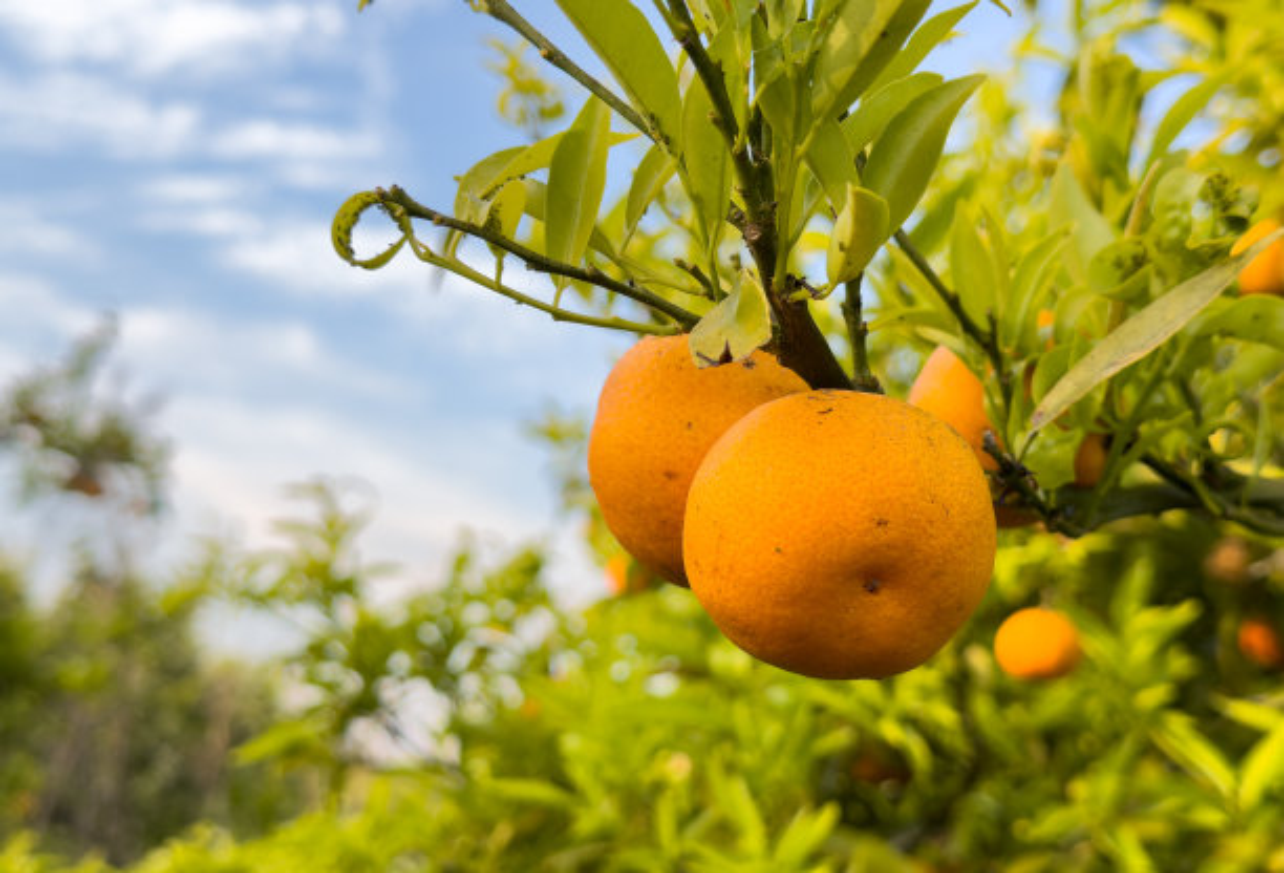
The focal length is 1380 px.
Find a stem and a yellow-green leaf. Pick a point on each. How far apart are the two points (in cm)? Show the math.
Stem: pixel (540, 261), depth: about 32.2 cm
Yellow-green leaf: pixel (857, 236), depth: about 30.0 cm
Offset across the image: about 7.1 cm
Depth offset = 32.2 - 30.0 = 2.2 cm
Straight-line distance = sqrt(offset across the image^2 + depth offset^2) = sqrt(7.1^2 + 2.2^2) = 7.4 cm
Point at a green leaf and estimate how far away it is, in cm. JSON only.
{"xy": [575, 185], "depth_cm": 33.8}
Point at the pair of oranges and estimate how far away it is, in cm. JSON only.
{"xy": [796, 508], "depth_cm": 31.0}
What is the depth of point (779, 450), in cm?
30.9
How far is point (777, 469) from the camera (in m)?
0.308
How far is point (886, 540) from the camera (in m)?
0.311
